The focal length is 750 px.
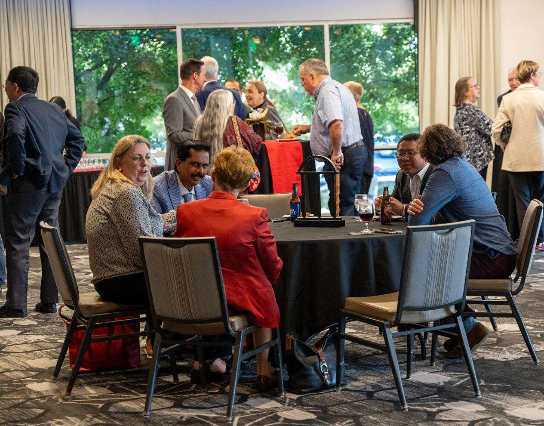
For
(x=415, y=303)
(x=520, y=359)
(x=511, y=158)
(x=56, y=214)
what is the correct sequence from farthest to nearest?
(x=511, y=158) → (x=56, y=214) → (x=520, y=359) → (x=415, y=303)

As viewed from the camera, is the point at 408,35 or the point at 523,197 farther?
the point at 408,35

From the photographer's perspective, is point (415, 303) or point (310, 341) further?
point (310, 341)

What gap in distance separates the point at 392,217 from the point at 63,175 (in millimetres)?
2419

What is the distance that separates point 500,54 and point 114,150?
7750 millimetres

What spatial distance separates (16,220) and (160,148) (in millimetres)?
5300

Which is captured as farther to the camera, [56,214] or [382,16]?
[382,16]

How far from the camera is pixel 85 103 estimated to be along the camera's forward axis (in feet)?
33.4

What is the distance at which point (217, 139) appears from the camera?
5.69 m

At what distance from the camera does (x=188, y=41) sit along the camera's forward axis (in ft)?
33.3

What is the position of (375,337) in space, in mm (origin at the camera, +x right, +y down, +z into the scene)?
(610, 732, 4406)

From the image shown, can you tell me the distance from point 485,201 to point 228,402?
1668mm

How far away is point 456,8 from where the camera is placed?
32.9 feet

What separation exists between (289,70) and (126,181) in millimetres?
7120

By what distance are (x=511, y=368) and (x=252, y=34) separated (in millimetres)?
7426

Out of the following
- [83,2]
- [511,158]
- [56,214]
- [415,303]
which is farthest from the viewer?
[83,2]

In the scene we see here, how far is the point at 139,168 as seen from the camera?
379 cm

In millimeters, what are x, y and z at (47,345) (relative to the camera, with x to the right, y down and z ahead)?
(-1333, 788, 4497)

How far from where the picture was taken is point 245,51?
1026 cm

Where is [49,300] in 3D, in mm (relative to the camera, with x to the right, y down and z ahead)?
(-1572, 615, 5347)

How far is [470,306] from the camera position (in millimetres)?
5129

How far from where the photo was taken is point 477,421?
3004mm

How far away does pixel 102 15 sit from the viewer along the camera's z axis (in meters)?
9.95
